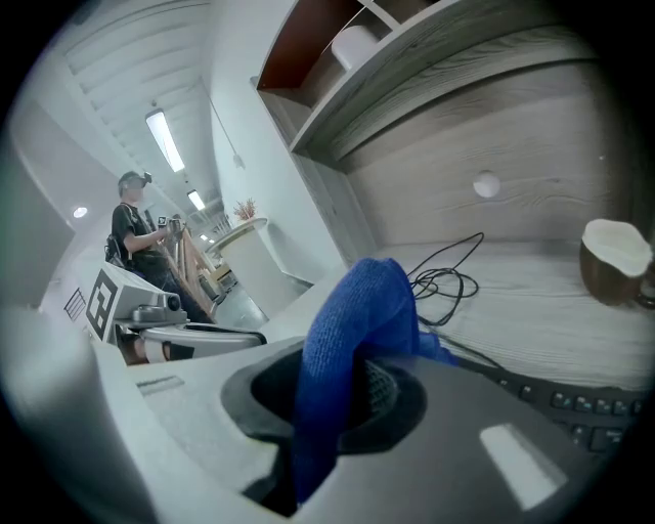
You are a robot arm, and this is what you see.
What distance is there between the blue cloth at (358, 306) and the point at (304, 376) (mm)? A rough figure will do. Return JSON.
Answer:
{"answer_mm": 51}
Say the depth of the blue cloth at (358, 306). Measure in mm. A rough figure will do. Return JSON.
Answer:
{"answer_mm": 85}
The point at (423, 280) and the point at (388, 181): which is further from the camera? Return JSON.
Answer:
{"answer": "point at (388, 181)"}
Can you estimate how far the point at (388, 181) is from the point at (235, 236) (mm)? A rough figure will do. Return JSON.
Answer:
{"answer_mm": 897}
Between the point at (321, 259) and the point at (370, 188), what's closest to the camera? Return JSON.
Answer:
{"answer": "point at (370, 188)"}
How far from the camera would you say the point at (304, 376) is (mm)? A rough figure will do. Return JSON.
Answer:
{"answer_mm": 74}
